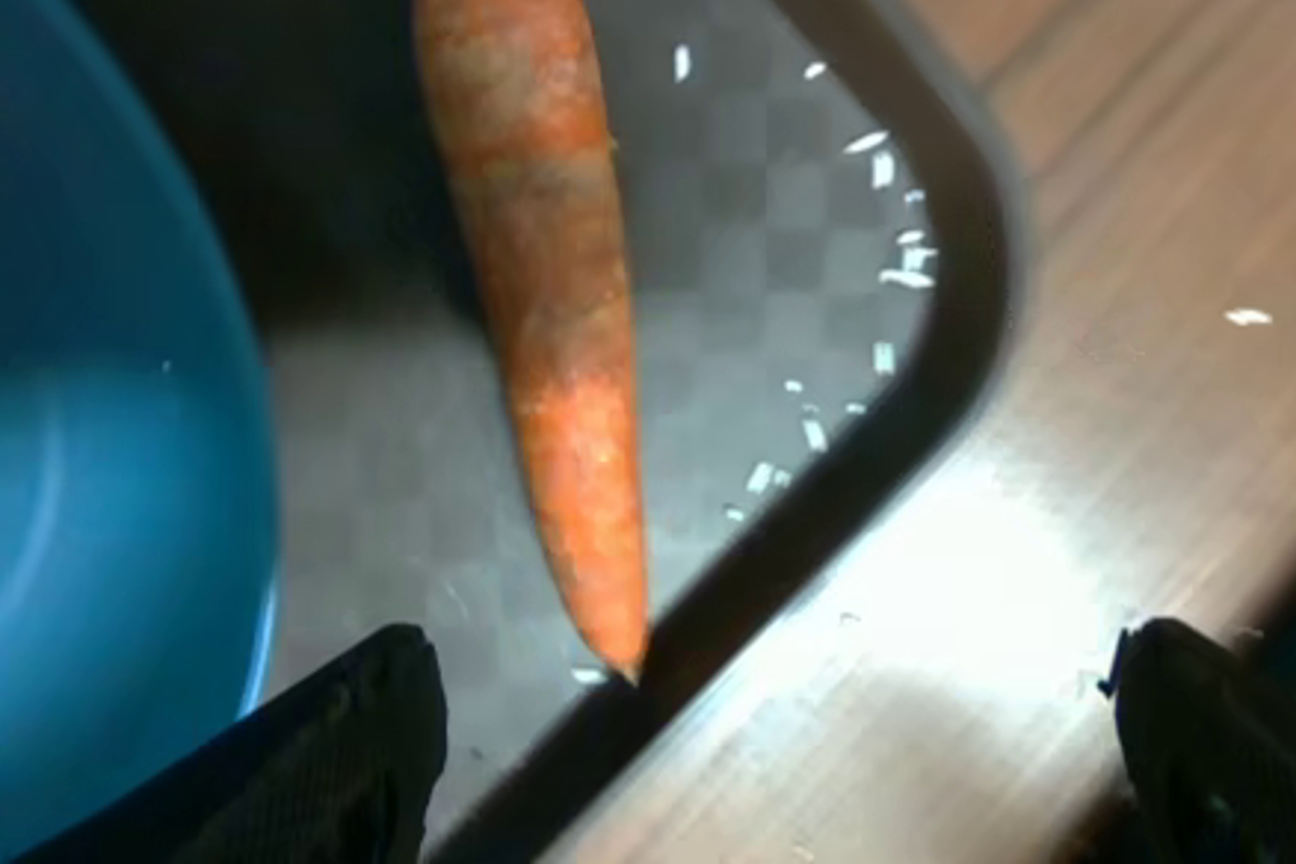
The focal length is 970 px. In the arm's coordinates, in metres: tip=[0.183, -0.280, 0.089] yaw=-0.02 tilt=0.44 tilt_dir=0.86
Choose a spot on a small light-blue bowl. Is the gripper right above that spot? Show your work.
Small light-blue bowl: pixel (45, 439)
Where the gripper would land: (642, 477)
Error right in the picture ≈ -0.095 m
Error up in the picture ≈ 0.008 m
Picture right, in the arm's axes = (cos(yaw), sin(yaw)) = (cos(-0.02), sin(-0.02)) = (1.000, -0.020)
Picture up, in the arm's axes = (-sin(yaw), cos(yaw)) = (0.020, 1.000)
Move = error right × picture right + error up × picture up = -0.095 × (1.000, -0.020) + 0.008 × (0.020, 1.000) = (-0.095, 0.010) m
Goal = tip + move = (0.183, -0.280) + (-0.095, 0.010) = (0.088, -0.270) m
Length of the move = √((-0.095)² + 0.010²) = 0.096 m
Lined up (within 0.02 m)? 0.096 ≥ 0.02, so no
